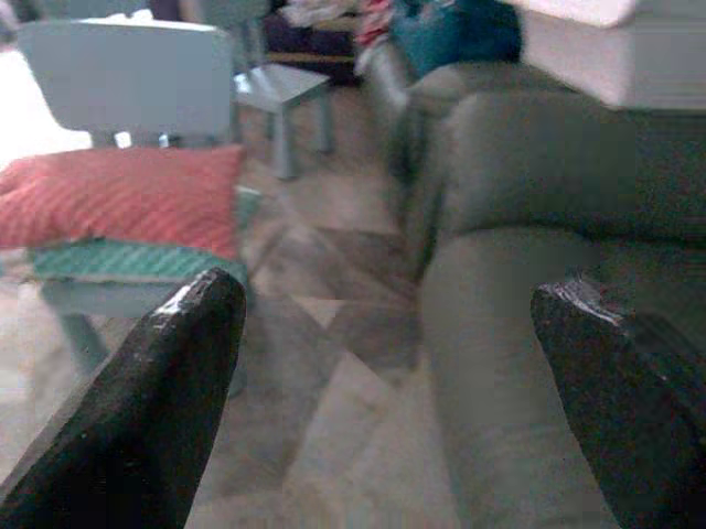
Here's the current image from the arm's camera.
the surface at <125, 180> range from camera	74 centimeters
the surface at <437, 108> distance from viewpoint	87 centimeters
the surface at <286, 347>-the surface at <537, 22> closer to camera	The surface at <537, 22>
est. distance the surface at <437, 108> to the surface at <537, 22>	24 centimeters
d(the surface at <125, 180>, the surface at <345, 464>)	65 centimeters
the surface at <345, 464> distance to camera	87 centimeters
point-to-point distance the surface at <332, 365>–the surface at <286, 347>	12 centimeters
